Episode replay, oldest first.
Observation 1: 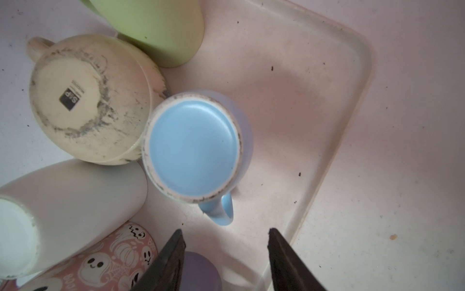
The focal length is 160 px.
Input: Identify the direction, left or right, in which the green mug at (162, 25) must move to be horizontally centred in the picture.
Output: right
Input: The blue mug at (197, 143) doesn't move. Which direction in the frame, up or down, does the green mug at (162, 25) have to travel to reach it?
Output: down
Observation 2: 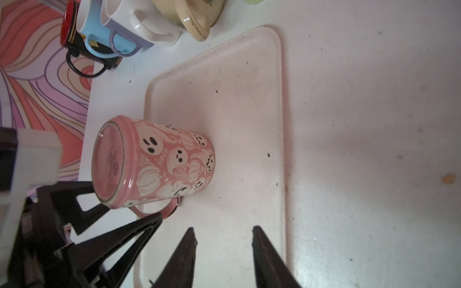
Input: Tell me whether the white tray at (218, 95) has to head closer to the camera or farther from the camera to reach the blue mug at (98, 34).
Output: farther
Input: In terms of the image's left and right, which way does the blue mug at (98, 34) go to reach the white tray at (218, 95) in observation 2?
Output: right
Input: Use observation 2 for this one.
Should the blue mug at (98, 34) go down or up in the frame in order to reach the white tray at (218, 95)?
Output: down
